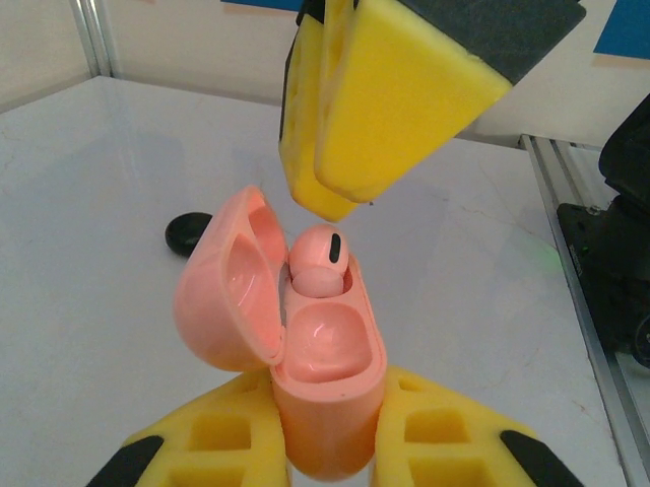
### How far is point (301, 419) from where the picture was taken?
approximately 6.7 centimetres

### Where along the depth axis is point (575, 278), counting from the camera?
approximately 35.5 centimetres

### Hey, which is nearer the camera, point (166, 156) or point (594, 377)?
point (594, 377)

